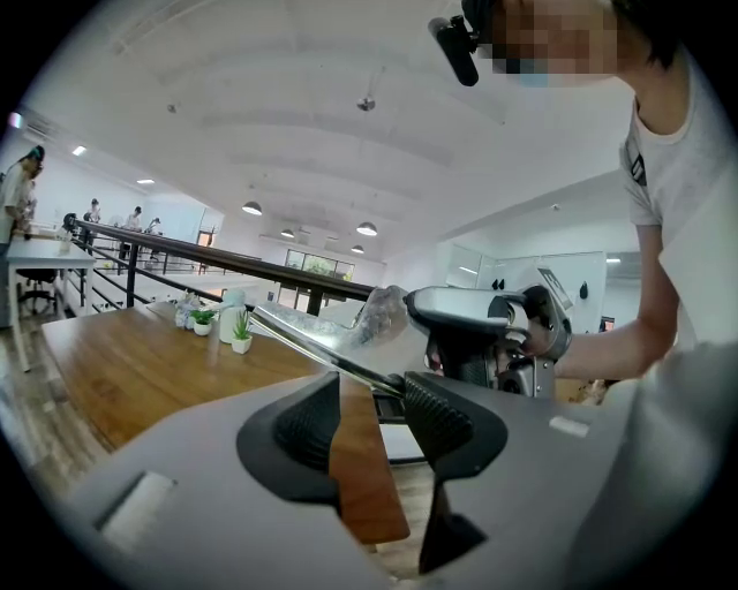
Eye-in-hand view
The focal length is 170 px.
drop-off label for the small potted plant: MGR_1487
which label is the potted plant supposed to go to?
The potted plant should go to MGR_1487.
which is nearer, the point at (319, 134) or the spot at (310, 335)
spot at (310, 335)
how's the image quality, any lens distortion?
It's a wide fisheye view with strong curving and dark corners, and a bit soft overall.
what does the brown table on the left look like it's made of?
wood
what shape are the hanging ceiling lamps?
dome-shaped
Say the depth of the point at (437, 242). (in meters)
3.40
